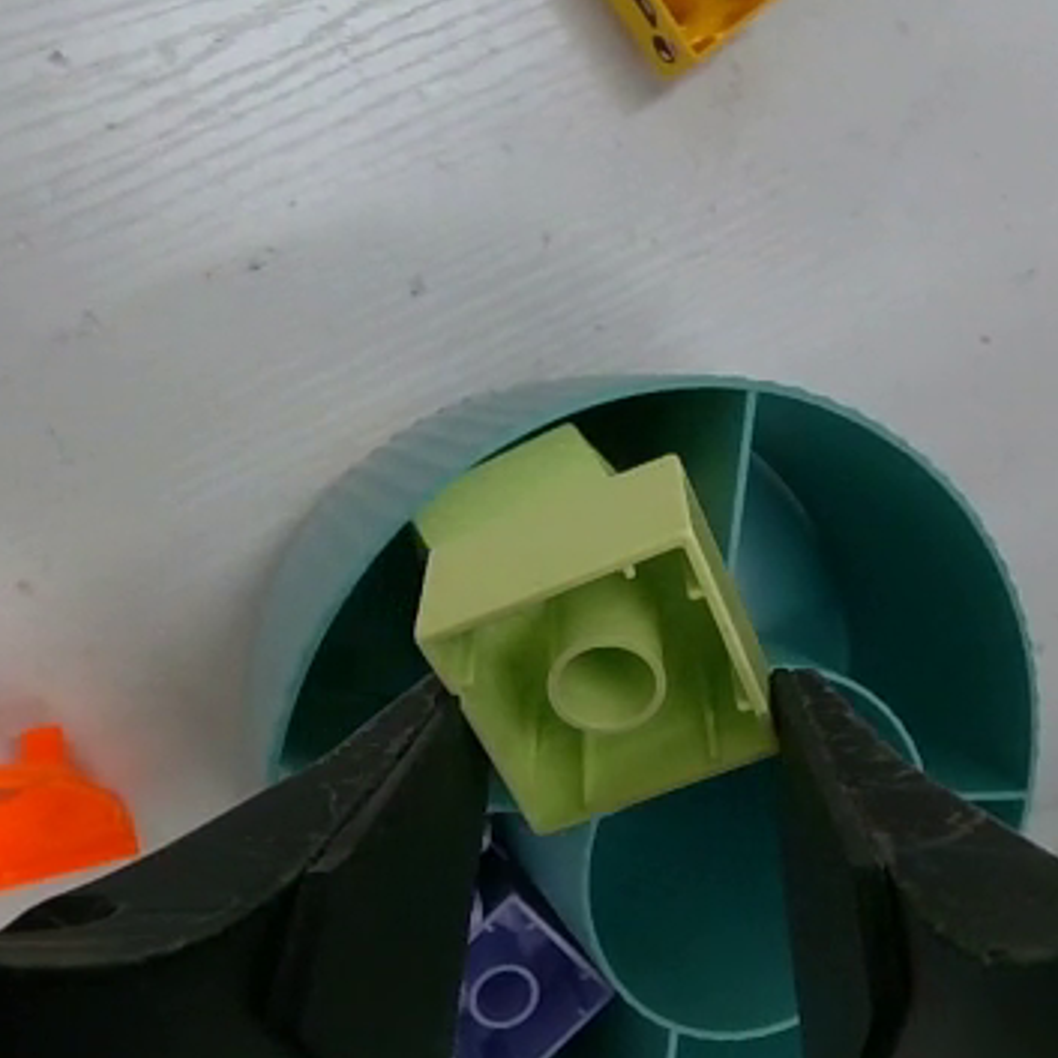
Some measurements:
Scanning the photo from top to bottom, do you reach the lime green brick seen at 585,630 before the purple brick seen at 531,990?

yes

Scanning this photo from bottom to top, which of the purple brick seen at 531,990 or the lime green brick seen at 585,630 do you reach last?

the lime green brick

